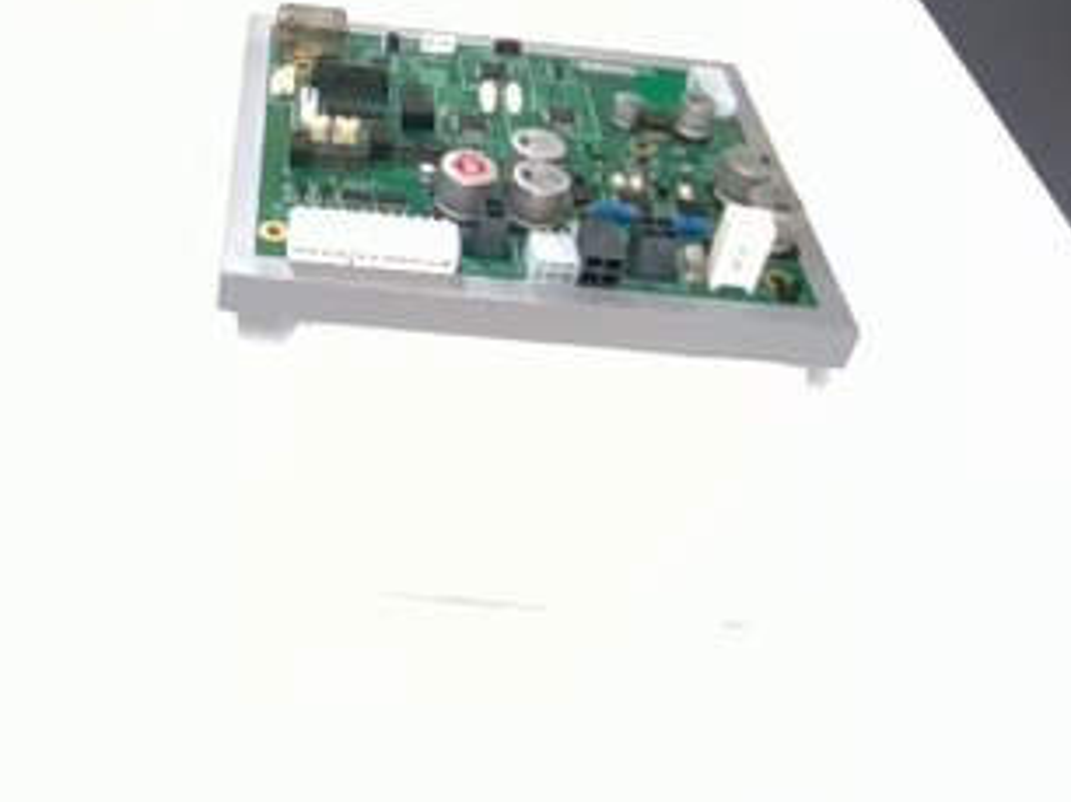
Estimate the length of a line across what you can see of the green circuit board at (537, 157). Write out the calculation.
Actual span ≈ 17.9 cm
Opposite edges: (265, 130), (784, 182)
Span in pixels = √((784 - 265)² + (182 - 130)²) = 522 px
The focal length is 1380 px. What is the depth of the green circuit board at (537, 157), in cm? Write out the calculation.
Depth = focal length × actual span / span in pixels = 1380 × 17.9 / 522 = 47.3 cm
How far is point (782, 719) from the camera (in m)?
0.484
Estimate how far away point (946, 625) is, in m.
0.528
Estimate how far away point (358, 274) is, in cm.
41.6
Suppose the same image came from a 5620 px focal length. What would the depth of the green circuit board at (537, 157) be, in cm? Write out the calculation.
Depth = focal length × actual span / span in pixels = 5620 × 17.9 / 522 = 192.7 cm
